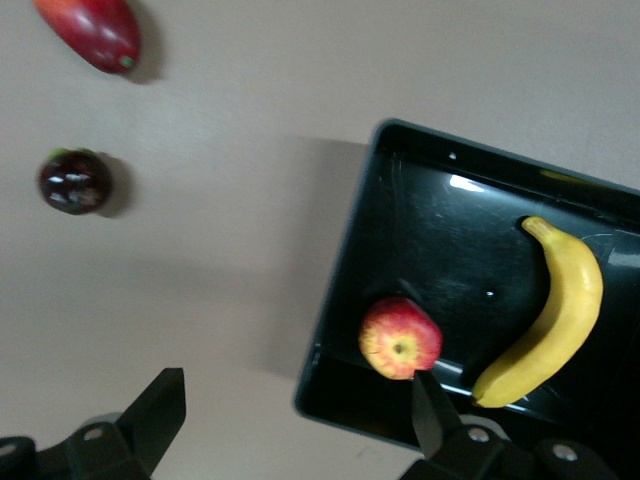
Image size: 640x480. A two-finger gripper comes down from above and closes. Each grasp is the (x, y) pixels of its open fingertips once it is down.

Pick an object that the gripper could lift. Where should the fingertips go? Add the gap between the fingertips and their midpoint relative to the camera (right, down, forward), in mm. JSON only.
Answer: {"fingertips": [[79, 139], [88, 224]], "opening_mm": 81, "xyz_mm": [-231, -60, 372]}

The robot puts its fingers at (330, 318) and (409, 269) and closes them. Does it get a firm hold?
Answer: No

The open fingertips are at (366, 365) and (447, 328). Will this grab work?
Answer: Yes

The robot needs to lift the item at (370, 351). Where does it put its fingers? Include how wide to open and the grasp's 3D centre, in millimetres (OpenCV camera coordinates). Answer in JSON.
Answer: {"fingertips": [[350, 344], [444, 318]], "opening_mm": 90, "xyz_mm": [68, 81, 360]}

